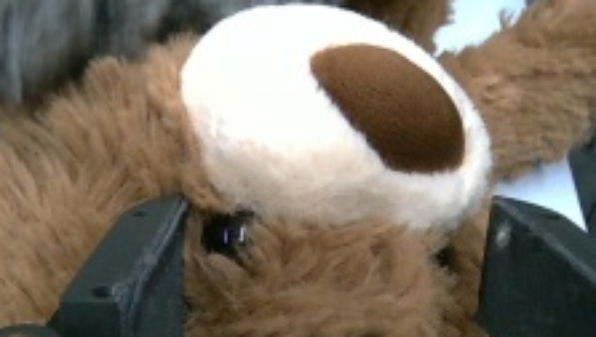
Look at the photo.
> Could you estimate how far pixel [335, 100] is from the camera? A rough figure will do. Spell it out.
one hundred four millimetres
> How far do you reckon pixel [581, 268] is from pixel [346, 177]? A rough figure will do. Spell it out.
forty-three millimetres
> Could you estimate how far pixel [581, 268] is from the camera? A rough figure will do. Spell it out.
sixty-nine millimetres
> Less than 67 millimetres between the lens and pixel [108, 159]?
nope
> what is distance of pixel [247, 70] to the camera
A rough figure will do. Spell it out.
one hundred six millimetres
